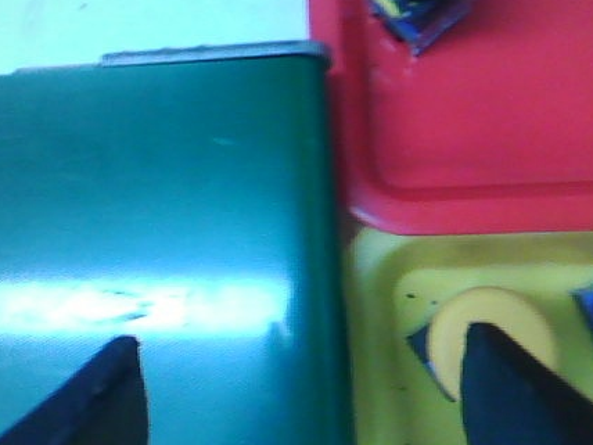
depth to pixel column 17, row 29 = 32.5 centimetres
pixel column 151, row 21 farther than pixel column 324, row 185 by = 8.8 centimetres
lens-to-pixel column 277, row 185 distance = 23.1 centimetres
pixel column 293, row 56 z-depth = 23.7 centimetres
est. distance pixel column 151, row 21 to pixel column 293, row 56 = 11.3 centimetres
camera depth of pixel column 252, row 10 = 31.7 centimetres
